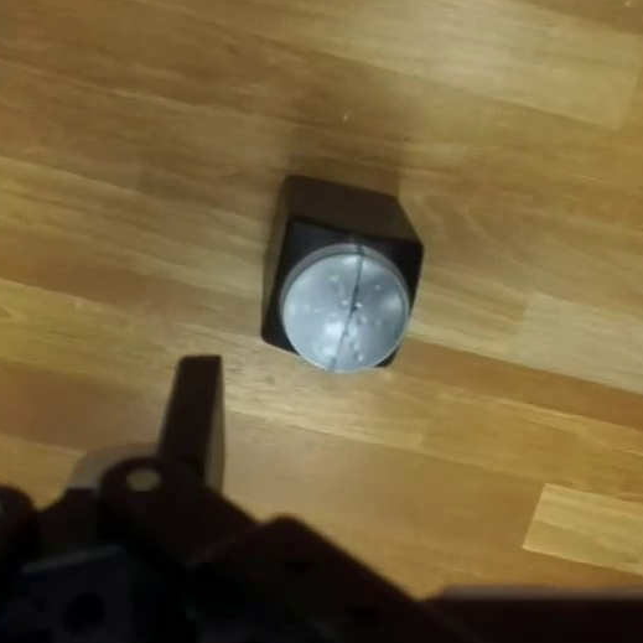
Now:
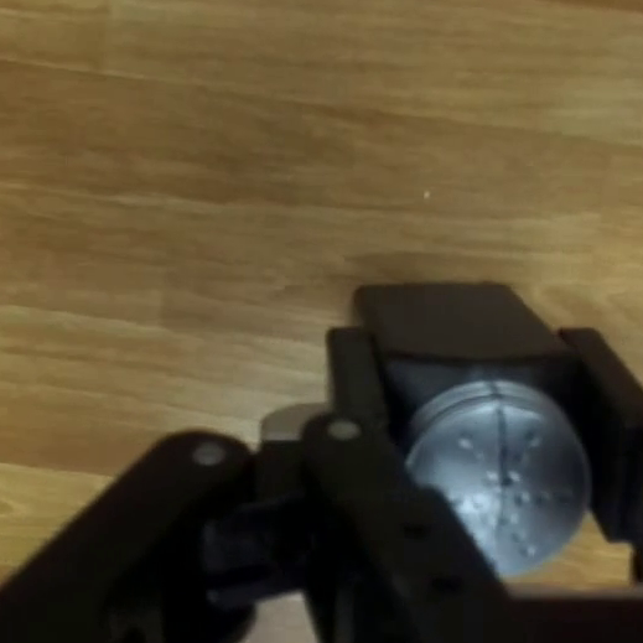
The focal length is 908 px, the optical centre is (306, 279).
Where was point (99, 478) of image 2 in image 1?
[78, 300]
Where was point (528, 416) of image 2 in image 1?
[376, 270]
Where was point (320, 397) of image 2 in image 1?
[252, 257]
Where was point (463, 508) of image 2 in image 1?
[322, 319]
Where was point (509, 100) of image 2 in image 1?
[414, 54]
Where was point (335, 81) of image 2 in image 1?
[287, 23]
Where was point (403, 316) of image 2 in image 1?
[313, 202]
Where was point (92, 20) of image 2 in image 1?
out of view
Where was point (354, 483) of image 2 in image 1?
on the gripper
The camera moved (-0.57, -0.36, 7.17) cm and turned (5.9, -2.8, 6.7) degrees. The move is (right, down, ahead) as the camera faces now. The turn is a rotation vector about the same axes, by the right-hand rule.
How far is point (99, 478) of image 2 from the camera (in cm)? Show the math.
Same point in image 1: (78, 300)
Lens distortion: small
Corrected for the turn = (78, 300) rotated by (-5.9, 2.8, -6.7) degrees = (132, 417)
Parallax in y = 417 - 478 = -61 px
Pixels from centre = 417 - 279 = 138 px
Depth = (focal length * move down - pixels from centre * move ahead) / parallax = (908 * (-0.36) - 138 * 7.17) / (-61) = (-326.88 - 989.46) / (-61) = -1316.34 / (-61) = 21.6 cm
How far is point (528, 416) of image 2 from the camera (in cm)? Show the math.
Same point in image 1: (376, 270)
Lens distortion: small
Corrected for the turn = (376, 270) rotated by (-5.9, 2.8, -6.7) degrees = (425, 353)
Parallax in x = 425 - 528 = -103 px
Pixels from centre = 425 - 306 = 119 px
Depth = (focal length * move right - pixels from centre * move ahead) / parallax = (908 * (-0.57) - 119 * 7.17) / (-103) = (-517.56 - 853.23) / (-103) = -1370.79 / (-103) = 13.3 cm
